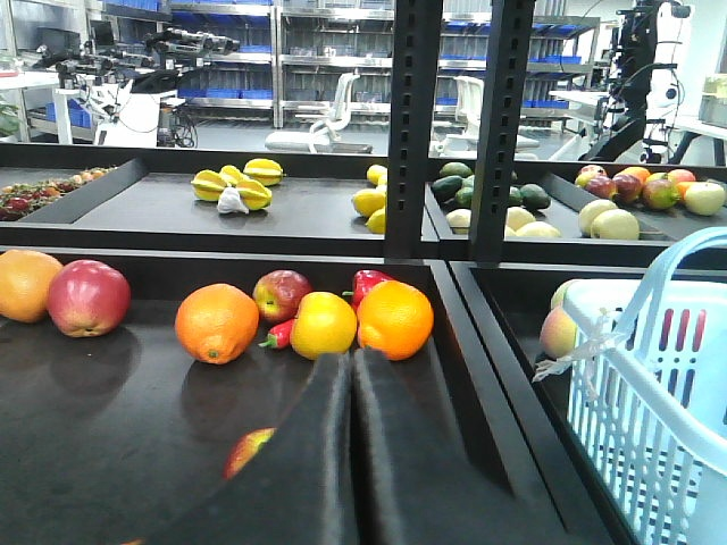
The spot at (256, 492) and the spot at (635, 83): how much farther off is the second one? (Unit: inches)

87.4 inches

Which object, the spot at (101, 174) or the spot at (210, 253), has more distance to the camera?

the spot at (101, 174)

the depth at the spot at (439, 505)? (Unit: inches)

2.5 inches

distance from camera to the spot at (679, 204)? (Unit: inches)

56.6 inches

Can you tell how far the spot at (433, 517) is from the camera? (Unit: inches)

2.5 inches

